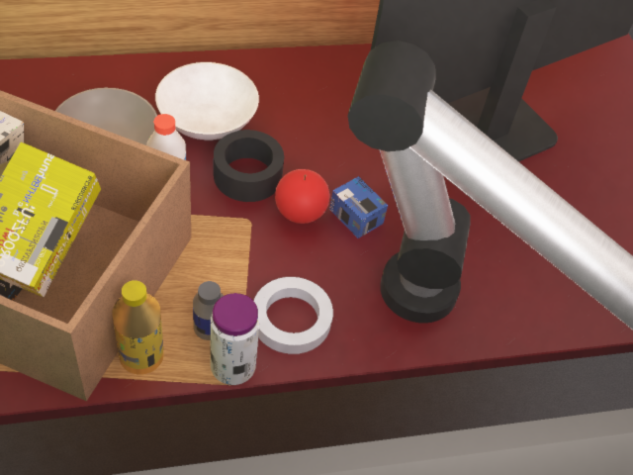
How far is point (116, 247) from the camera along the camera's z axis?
131.2 cm

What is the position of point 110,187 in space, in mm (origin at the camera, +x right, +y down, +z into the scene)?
(-304, -74, 1308)

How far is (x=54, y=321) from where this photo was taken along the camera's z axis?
1036 millimetres

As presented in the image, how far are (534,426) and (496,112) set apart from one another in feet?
2.781

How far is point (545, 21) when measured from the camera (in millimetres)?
1328

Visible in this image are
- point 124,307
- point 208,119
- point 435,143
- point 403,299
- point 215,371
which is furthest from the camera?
point 208,119

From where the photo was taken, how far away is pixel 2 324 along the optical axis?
1084mm

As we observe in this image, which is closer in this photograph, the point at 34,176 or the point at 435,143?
the point at 435,143

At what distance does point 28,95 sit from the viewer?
148.8cm

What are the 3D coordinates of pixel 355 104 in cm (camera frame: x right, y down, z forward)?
(4.4, -15.0, 99.9)

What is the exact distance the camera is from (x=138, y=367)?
3.864ft

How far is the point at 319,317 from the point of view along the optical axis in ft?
4.095

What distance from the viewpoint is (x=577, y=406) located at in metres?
2.158

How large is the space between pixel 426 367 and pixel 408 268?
149 millimetres

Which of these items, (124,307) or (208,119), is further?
(208,119)

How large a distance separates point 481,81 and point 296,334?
0.512 meters

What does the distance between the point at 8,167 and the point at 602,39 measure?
3.260 ft
